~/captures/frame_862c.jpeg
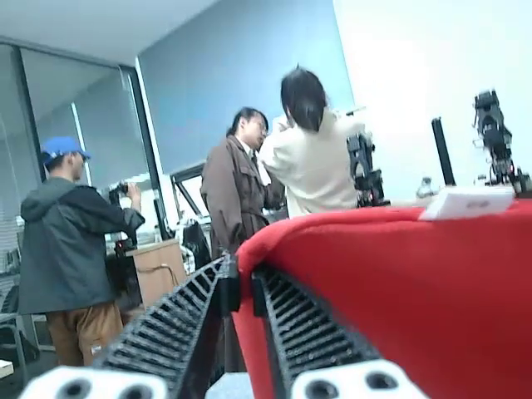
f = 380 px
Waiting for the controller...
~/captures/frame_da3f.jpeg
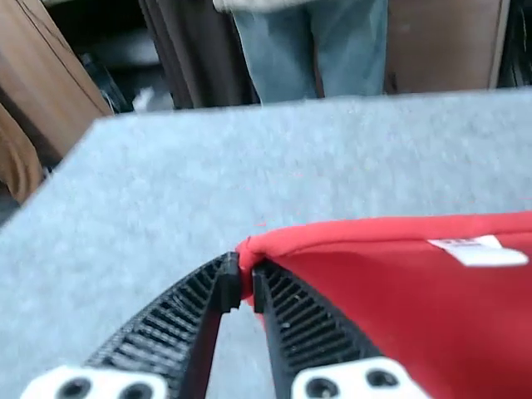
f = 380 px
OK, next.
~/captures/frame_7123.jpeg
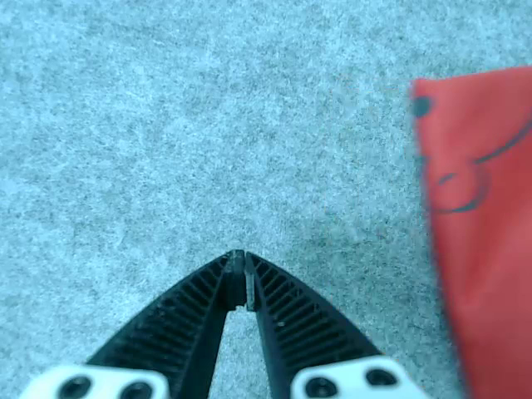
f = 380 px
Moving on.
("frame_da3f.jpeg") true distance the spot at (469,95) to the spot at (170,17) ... 0.89 meters.
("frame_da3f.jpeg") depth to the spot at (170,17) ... 1.03 meters.
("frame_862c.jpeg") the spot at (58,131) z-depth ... 2.95 meters.
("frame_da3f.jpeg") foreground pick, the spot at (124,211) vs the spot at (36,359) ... The spot at (36,359).
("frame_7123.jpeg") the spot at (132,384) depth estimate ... 0.07 meters.
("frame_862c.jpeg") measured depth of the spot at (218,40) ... 2.64 meters.
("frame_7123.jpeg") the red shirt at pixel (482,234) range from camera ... 0.16 meters.
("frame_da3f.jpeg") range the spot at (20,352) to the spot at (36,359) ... 0.02 meters.
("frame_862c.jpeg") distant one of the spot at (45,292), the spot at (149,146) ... The spot at (149,146).
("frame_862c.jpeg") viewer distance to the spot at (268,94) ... 2.42 meters.
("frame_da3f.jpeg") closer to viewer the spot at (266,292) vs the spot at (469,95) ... The spot at (266,292).
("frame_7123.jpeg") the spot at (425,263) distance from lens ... 0.16 meters.
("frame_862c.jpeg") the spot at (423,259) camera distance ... 0.14 meters.
